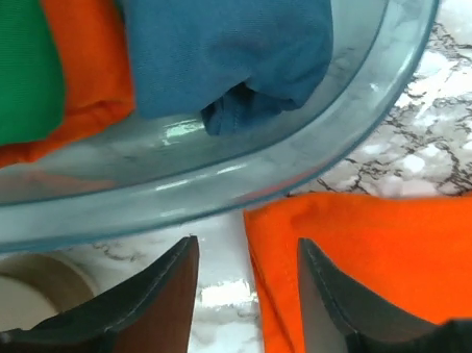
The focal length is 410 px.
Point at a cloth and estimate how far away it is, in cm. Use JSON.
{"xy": [228, 20], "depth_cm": 13.2}
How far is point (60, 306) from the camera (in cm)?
18.3
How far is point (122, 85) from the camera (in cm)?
17.8
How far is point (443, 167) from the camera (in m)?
0.20
